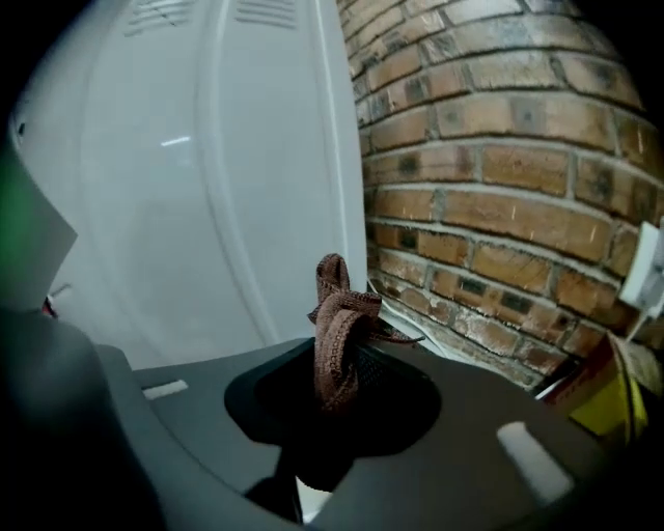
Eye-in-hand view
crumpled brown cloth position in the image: 337,333
